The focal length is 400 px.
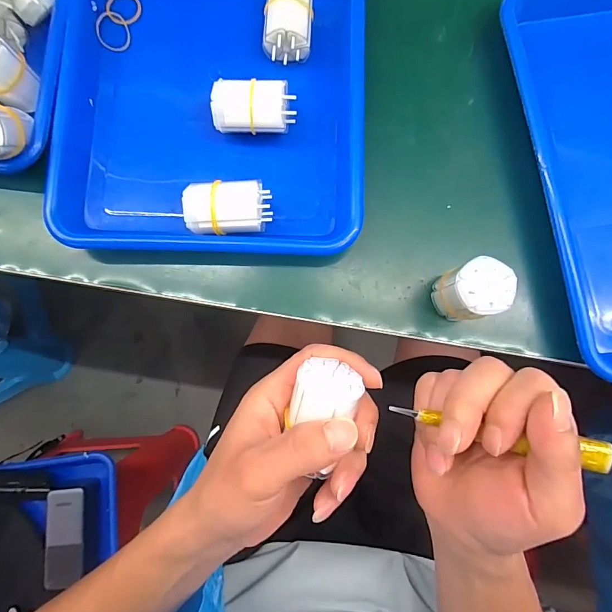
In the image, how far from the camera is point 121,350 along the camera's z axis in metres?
1.033

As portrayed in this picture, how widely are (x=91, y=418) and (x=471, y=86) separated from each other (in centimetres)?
106.8

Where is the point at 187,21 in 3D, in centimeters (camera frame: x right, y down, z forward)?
(-10.7, -25.8, 35.2)

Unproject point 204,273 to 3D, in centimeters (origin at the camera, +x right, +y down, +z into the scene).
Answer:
(-8.5, -2.7, 33.2)

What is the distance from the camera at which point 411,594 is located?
1.258ft

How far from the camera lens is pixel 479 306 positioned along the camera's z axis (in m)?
0.266

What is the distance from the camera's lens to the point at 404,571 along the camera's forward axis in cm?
38.8

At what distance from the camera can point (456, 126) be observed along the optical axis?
1.138ft

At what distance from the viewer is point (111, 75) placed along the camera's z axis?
343 mm

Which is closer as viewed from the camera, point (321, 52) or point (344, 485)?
point (344, 485)

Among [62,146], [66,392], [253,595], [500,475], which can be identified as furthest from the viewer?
[66,392]

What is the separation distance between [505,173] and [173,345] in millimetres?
900

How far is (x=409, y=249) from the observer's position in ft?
1.096

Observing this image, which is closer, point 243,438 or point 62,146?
point 243,438

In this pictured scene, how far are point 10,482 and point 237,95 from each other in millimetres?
659

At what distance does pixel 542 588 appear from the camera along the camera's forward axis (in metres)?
1.042

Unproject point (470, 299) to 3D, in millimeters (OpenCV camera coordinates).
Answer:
(108, -5, 267)

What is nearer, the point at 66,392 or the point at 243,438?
the point at 243,438

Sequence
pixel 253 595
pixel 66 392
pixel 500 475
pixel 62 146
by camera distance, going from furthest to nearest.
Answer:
pixel 66 392
pixel 253 595
pixel 62 146
pixel 500 475

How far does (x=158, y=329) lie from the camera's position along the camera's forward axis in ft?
3.411

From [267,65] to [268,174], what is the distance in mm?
96

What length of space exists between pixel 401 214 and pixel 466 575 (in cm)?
26.1

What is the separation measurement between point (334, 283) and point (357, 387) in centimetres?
12.5
